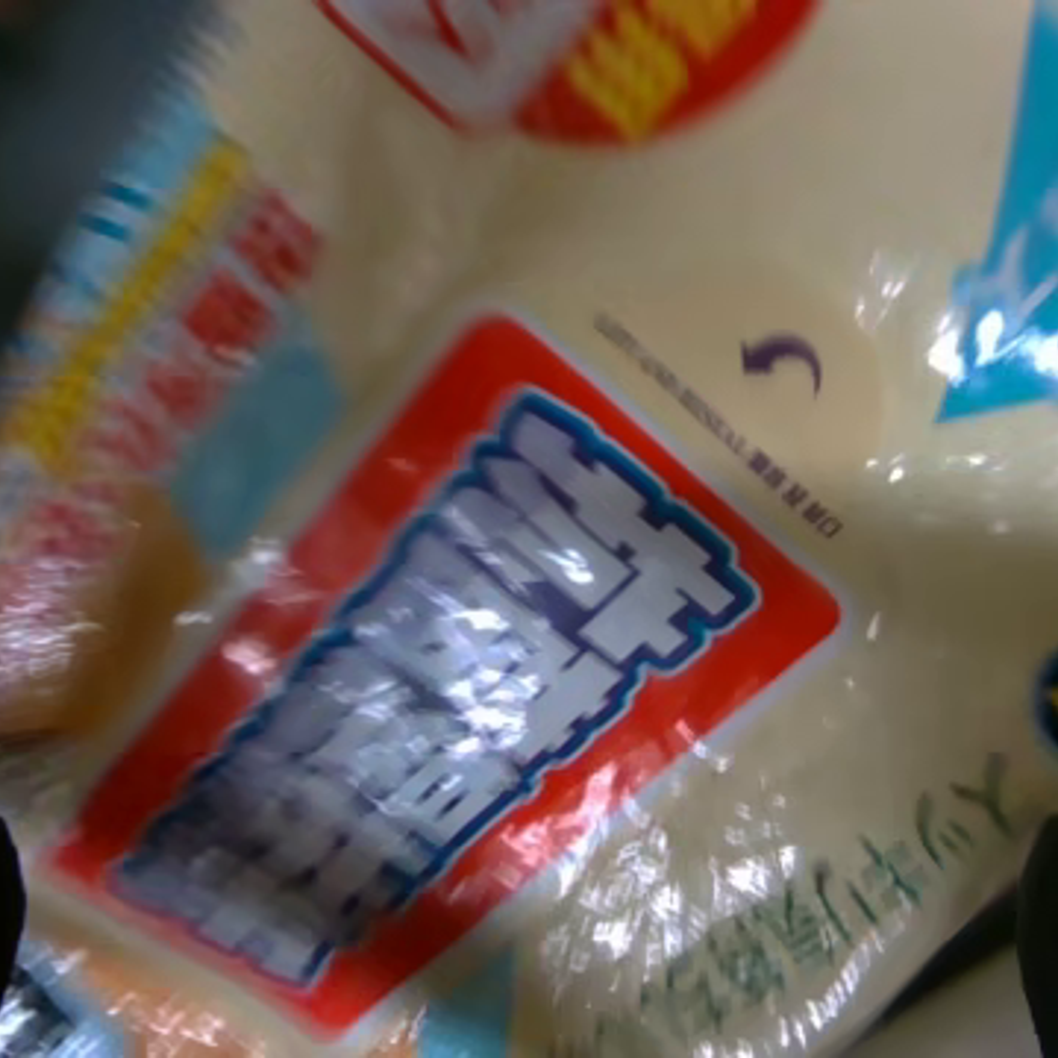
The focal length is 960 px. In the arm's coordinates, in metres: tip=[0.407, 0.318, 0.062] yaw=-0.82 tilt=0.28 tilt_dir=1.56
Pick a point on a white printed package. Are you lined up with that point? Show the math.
White printed package: pixel (724, 409)
Where the gripper would land: (519, 800)
Offset right in the picture ≈ 0.019 m
Offset up in the picture ≈ 0.045 m
Picture right, in the arm's axes = (cos(yaw), sin(yaw)) = (cos(-0.82), sin(-0.82)) = (0.682, -0.731)
Picture up, in the arm's axes = (-sin(yaw), cos(yaw)) = (0.731, 0.682)
Move = offset right × picture right + offset up × picture up = 0.019 × (0.682, -0.731) + 0.045 × (0.731, 0.682) = (0.046, 0.017) m
Target = tip + move = (0.407, 0.318) + (0.046, 0.017) = (0.453, 0.335) m
Distance to move = √(0.046² + 0.017²) = 0.049 m
Lined up (within 0.02 m)? 0.049 ≥ 0.02, so no
